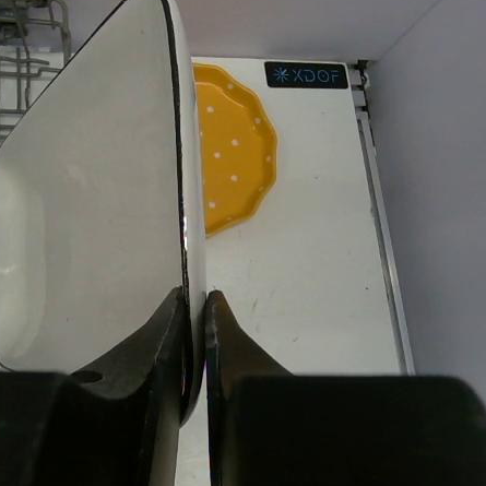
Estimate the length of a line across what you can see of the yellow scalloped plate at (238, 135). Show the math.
True size: about 16.0 cm
Edge pixels: (233, 78), (243, 220)
Apparent size = sqrt((243 - 233)^2 + (220 - 78)^2) = 142 px
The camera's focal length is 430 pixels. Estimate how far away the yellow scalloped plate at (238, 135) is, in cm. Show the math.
Distance from the camera = focal length * true size / apparent size = 430 * 16.0 / 142 = 48.5 cm
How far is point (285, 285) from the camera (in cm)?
47.9
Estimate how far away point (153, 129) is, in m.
0.166
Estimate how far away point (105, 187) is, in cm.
18.9
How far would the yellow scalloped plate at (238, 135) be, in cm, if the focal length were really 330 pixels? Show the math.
Distance from the camera = focal length * true size / apparent size = 330 * 16.0 / 142 = 37.2 cm
